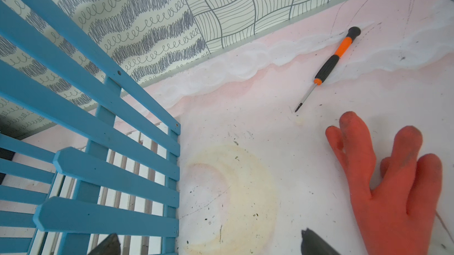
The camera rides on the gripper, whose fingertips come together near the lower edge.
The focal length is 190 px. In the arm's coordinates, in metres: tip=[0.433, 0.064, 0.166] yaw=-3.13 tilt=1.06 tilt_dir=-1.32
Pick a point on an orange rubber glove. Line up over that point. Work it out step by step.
Orange rubber glove: pixel (394, 210)
Spot straight below the gripper: (258, 253)
Error right in the picture ≈ 0.124 m
Error up in the picture ≈ 0.029 m
Picture right, in the arm's axes = (cos(yaw), sin(yaw)) = (cos(-3.13), sin(-3.13)) = (-1.000, -0.012)
Picture up, in the arm's axes = (-sin(yaw), cos(yaw)) = (0.012, -1.000)
Move = error right × picture right + error up × picture up = 0.124 × (-1.000, -0.012) + 0.029 × (0.012, -1.000) = (-0.124, -0.030) m
Goal = tip + move = (0.433, 0.064) + (-0.124, -0.030) = (0.309, 0.034) m
Length of the move = √((-0.124)² + (-0.030)²) = 0.128 m
Lined up before moving (within 0.02 m)? 0.128 ≥ 0.02, so no
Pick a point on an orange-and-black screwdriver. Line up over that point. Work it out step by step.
Orange-and-black screwdriver: pixel (353, 32)
Spot straight below the gripper: (258, 253)
Error right in the picture ≈ 0.170 m
Error up in the picture ≈ 0.250 m
Picture right, in the arm's axes = (cos(yaw), sin(yaw)) = (cos(-3.13), sin(-3.13)) = (-1.000, -0.012)
Picture up, in the arm's axes = (-sin(yaw), cos(yaw)) = (0.012, -1.000)
Move = error right × picture right + error up × picture up = 0.170 × (-1.000, -0.012) + 0.250 × (0.012, -1.000) = (-0.167, -0.252) m
Goal = tip + move = (0.433, 0.064) + (-0.167, -0.252) = (0.266, -0.188) m
Length of the move = √((-0.167)² + (-0.252)²) = 0.302 m
Lined up before moving (within 0.02 m)? 0.302 ≥ 0.02, so no
